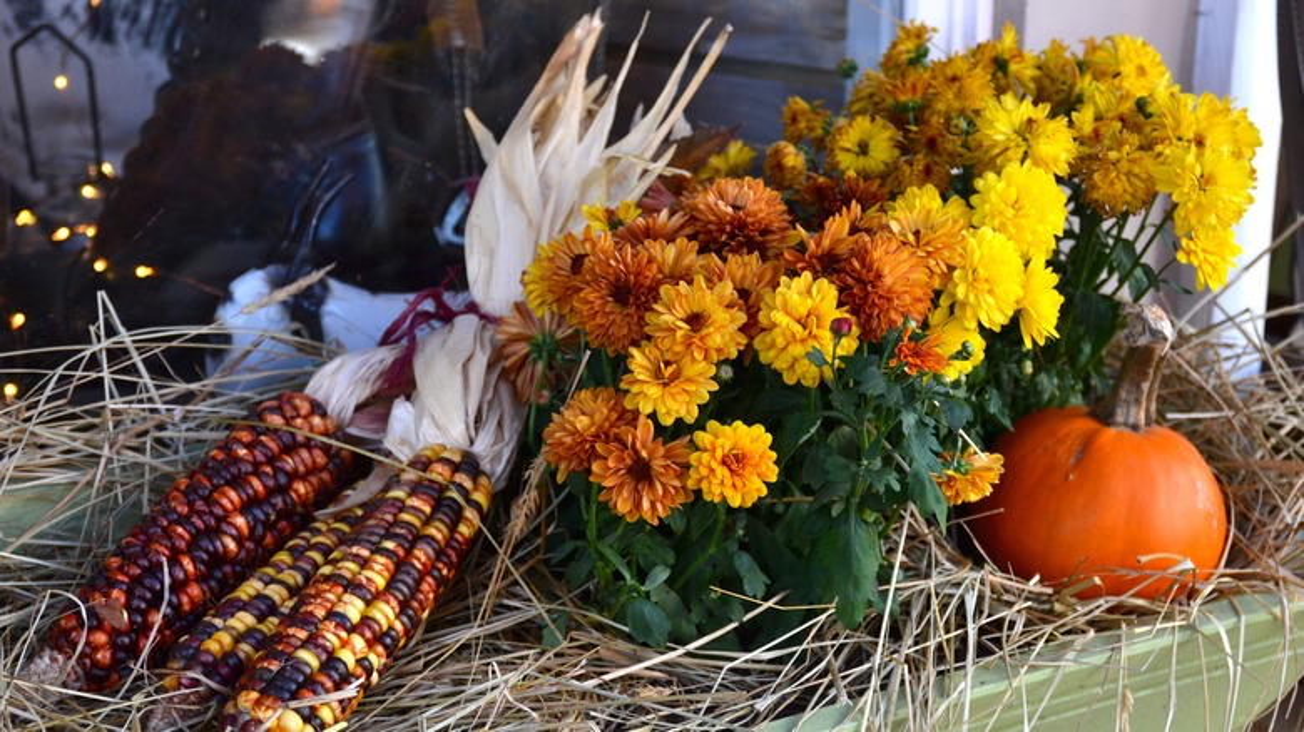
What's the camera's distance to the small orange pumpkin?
About 82.6 centimeters.

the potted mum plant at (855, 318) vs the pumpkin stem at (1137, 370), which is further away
It would be the pumpkin stem.

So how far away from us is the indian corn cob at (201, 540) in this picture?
Roughly 76.9 centimeters from the viewpoint.

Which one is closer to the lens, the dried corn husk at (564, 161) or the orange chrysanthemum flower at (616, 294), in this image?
The orange chrysanthemum flower is in front.

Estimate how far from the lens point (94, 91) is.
87.1 centimeters.

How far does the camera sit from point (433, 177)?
100.2 centimeters or so.

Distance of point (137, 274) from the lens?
Estimated at 90.3 centimeters.

